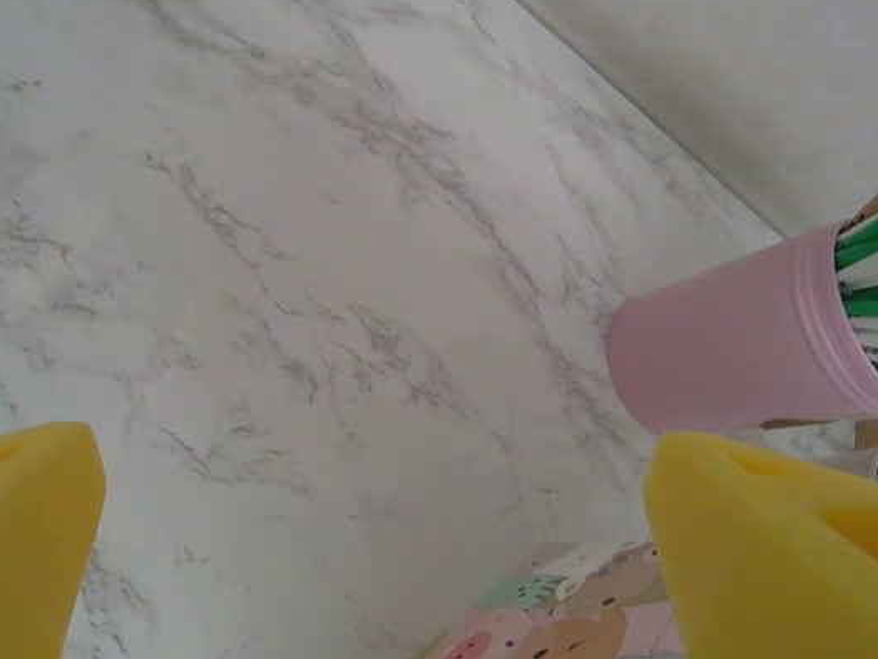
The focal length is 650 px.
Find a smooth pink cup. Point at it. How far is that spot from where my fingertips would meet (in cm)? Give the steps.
Where the fingertips would meet: at (375, 463), depth: about 9.5 cm
Smooth pink cup: at (741, 345), depth: about 37.7 cm
Ahead = object depth - fingertip depth = 37.7 - 9.5 = 28.2 cm
Right of the fingertips: about 21.7 cm
Down from the fingertips: about 2.0 cm
Distance = sqrt(ahead^2 + right^2 + down^2) = sqrt(28.2^2 + 21.7^2 + 2.0^2) = 35.6 cm
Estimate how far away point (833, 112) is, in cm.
53.8
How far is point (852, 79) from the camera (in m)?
0.511
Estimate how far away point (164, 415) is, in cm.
31.2
